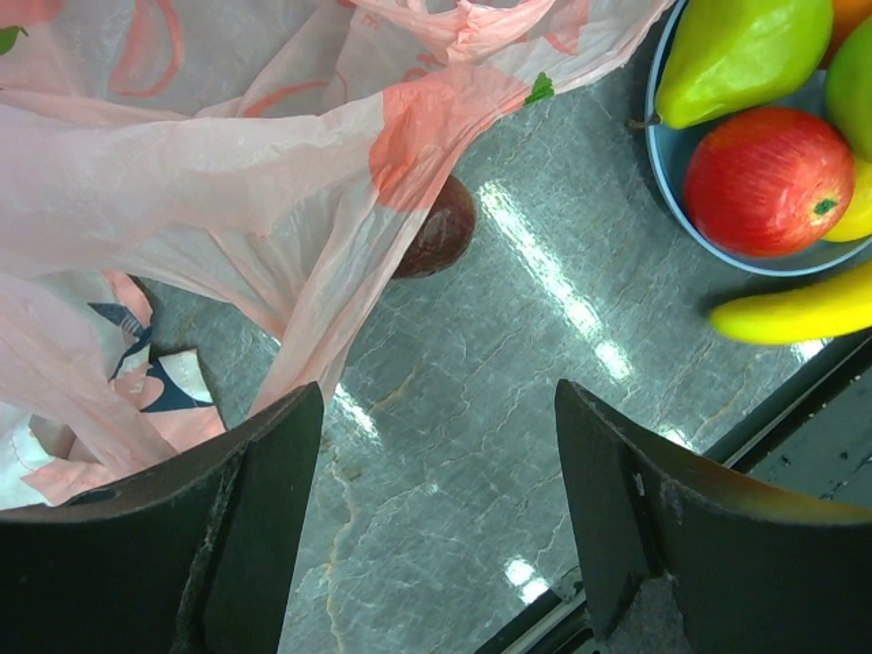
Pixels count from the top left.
Operator: From the spot where the gripper fingertips meet, where is the yellow banana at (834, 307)? I want three numbers in cm, along the camera axes x right, y down, z forward.
Robot: (23.5, -3.2, 16.7)
Operator: How would the fingertips need to move, in cm along the camera axes x right, y down, z forward, to reach the red apple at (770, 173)? Give x, y, z.
Robot: (16.4, -9.6, 11.4)
